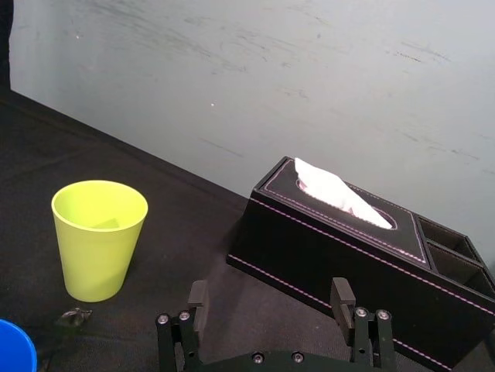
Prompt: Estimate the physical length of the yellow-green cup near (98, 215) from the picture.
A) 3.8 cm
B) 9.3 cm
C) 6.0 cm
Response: B)

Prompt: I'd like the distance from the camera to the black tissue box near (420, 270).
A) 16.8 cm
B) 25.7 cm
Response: B)

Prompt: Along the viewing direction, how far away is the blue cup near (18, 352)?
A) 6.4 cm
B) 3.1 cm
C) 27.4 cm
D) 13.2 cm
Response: D)

